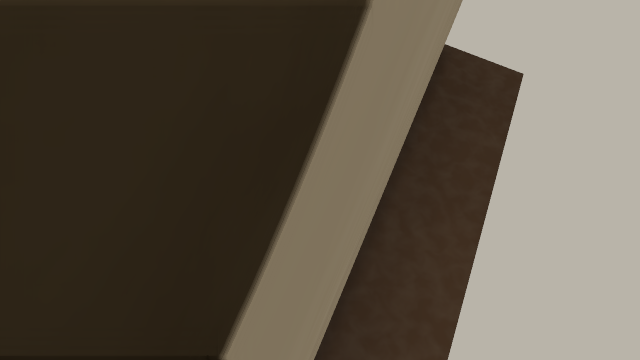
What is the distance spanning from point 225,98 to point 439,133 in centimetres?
152.5

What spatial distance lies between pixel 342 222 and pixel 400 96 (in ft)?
0.07

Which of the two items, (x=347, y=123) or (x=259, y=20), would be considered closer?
(x=347, y=123)

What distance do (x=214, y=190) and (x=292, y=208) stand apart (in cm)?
30.6

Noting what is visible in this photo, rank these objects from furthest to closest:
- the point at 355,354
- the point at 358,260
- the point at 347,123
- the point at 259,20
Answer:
the point at 358,260 > the point at 355,354 > the point at 259,20 > the point at 347,123

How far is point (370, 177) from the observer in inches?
3.49

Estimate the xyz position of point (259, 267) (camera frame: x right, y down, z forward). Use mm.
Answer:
(-58, 84, 586)

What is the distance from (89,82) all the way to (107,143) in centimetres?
2.8

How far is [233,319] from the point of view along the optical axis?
55.9 cm

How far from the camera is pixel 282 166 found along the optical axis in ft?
1.60

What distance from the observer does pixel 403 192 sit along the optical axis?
1.60m

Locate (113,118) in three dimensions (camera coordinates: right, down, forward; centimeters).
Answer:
(-6.2, -1.8, 18.2)

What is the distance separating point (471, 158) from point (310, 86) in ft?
4.32

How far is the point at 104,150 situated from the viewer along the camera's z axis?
0.607ft

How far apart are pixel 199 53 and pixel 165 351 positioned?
8.00 inches

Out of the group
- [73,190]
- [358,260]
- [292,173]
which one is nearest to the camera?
[73,190]

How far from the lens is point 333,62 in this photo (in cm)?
52.6

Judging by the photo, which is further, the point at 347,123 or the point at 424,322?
the point at 424,322

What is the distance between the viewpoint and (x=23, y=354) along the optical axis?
18.7cm

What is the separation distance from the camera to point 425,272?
57.74 inches

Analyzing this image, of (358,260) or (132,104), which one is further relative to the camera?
(358,260)

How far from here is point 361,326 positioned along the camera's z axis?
1.36 meters

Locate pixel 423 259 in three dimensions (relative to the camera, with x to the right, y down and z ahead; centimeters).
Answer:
(25.2, 19.3, 148.8)
